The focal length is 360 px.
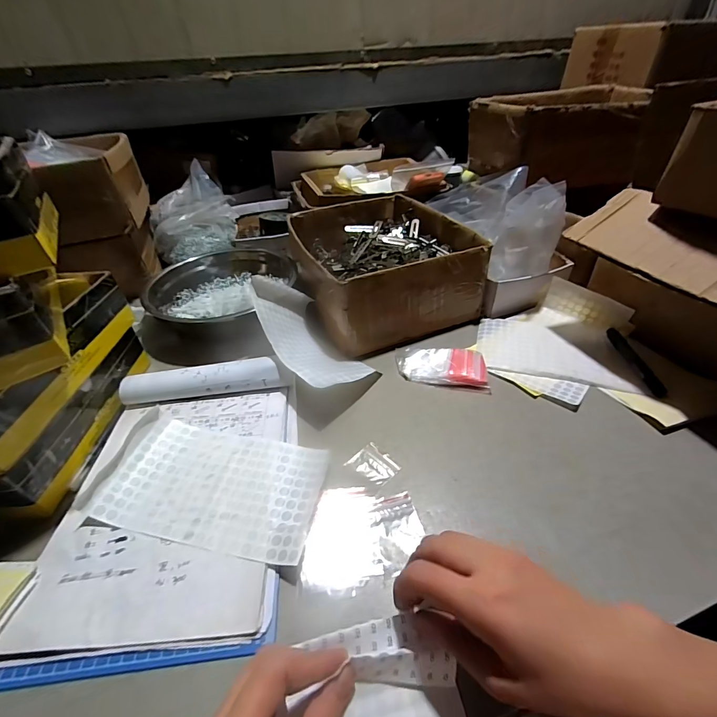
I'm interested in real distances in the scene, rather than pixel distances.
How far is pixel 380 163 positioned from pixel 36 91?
697 millimetres

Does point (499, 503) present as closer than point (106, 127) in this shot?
Yes

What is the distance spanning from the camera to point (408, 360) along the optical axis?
52.2 centimetres

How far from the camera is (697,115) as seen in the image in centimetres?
37.5

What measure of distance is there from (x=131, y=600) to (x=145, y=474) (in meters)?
0.122

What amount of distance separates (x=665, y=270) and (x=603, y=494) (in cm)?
26.2

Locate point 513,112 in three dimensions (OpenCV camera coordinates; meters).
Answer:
(0.269, -0.426, 0.630)

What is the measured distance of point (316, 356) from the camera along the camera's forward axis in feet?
1.700

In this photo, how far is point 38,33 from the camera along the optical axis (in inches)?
24.46

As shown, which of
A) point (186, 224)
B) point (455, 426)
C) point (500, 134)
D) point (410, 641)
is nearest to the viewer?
point (410, 641)

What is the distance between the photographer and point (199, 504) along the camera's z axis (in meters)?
0.366

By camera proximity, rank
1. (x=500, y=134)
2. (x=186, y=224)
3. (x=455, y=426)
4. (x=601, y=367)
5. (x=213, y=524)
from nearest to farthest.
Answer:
(x=213, y=524)
(x=455, y=426)
(x=601, y=367)
(x=500, y=134)
(x=186, y=224)

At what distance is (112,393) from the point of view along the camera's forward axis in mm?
464

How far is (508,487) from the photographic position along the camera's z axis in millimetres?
378

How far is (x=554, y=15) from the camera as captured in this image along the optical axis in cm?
82.9

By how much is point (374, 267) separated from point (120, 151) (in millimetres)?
467

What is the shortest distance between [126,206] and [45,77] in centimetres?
30.6

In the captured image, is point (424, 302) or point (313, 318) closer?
point (424, 302)

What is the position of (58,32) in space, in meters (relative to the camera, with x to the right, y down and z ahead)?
(-0.519, -0.564, 0.629)

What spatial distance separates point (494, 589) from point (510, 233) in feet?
1.816

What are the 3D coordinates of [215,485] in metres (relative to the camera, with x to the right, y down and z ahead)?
(-0.150, 0.133, 0.380)

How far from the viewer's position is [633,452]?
0.403 meters

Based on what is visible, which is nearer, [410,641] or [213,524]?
[410,641]
